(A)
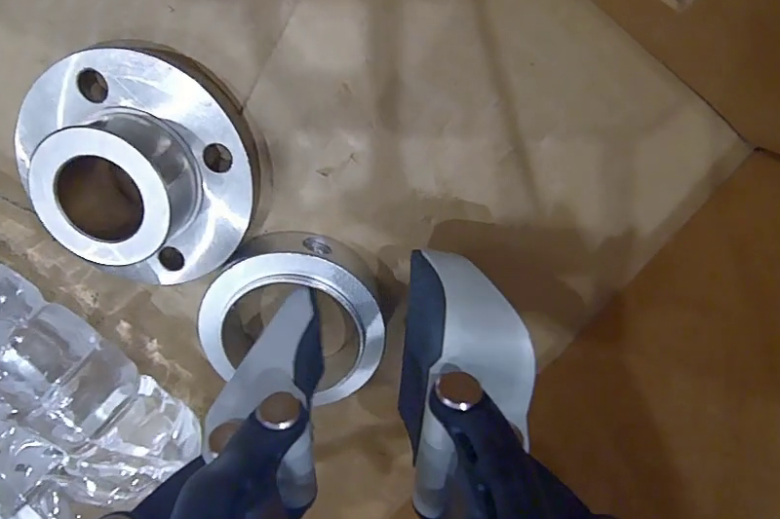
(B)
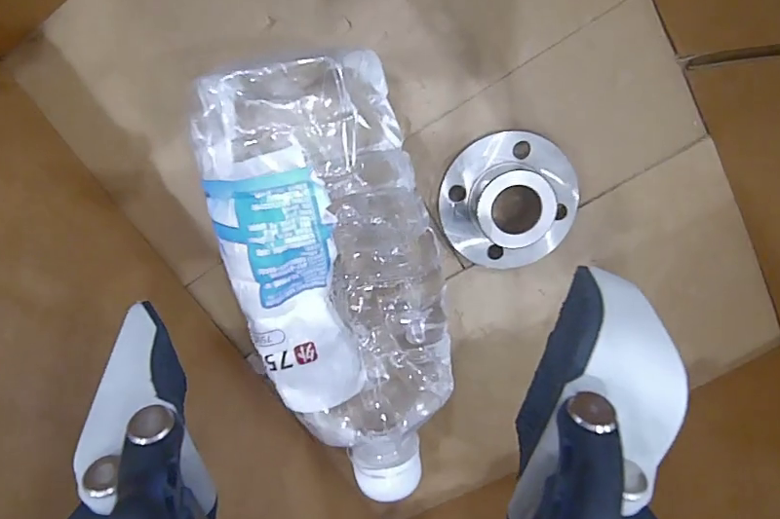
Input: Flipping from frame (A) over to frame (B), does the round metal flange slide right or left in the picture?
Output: right
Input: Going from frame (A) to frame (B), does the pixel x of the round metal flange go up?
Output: yes
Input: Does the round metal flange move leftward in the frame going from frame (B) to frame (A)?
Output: yes
